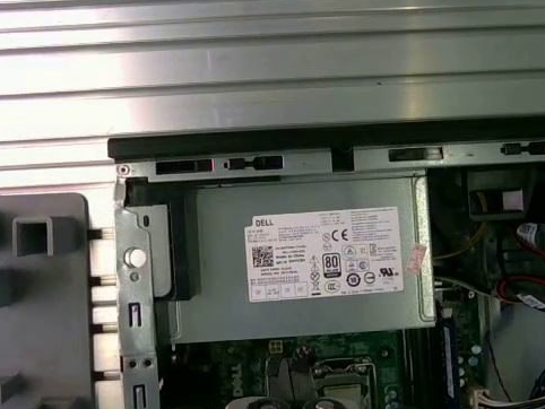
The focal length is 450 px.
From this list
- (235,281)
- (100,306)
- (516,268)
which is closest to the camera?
(235,281)

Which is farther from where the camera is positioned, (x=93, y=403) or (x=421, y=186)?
(x=93, y=403)

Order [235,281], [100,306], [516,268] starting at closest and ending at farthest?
[235,281]
[516,268]
[100,306]

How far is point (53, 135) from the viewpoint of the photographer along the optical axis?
372 millimetres

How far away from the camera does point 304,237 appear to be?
0.731ft

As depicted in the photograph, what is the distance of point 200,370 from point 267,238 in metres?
0.121

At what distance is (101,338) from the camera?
0.370 m

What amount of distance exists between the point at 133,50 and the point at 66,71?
0.061 metres

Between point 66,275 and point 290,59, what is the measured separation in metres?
0.262

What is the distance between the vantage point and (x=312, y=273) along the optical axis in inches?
8.78

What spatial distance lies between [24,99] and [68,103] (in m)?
0.038

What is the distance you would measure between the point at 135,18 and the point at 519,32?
33.5 centimetres

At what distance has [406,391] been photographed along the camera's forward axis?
1.190ft

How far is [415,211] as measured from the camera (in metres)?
0.226

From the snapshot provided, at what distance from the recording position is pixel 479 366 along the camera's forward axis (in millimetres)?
366

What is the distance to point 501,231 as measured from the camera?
1.172ft

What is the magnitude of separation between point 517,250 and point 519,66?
0.167m

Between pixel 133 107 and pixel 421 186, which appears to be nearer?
pixel 421 186

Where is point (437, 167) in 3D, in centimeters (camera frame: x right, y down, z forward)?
(8.0, -1.8, 21.9)

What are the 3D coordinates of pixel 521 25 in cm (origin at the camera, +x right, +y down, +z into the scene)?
(21.9, -15.7, 39.2)

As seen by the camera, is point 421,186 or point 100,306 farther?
point 100,306

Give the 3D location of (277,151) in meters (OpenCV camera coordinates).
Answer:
(0.002, -0.025, 0.213)

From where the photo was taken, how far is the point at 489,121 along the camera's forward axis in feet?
0.717
